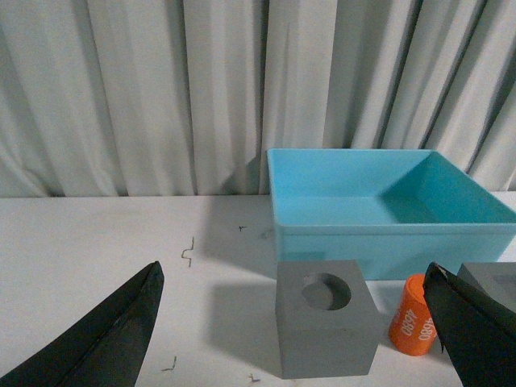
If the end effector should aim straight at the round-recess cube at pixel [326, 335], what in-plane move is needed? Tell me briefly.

Just 54 millimeters right and 185 millimeters down.

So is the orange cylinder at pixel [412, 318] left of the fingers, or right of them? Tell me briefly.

Pretty sure it's right.

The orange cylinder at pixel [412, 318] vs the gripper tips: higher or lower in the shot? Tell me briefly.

The orange cylinder at pixel [412, 318] is lower in the shot.

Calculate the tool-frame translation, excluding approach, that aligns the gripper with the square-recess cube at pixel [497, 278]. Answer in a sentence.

Move 239 millimeters right and 167 millimeters down to align with the square-recess cube at pixel [497, 278].

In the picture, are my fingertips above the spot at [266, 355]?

Yes.

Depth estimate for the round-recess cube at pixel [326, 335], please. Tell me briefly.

Its depth is about 292 millimeters.

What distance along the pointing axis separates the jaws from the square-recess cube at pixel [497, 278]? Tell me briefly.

Around 166 millimeters to go.

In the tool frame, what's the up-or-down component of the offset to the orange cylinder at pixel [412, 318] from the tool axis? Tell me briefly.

Approximately 200 millimeters down.

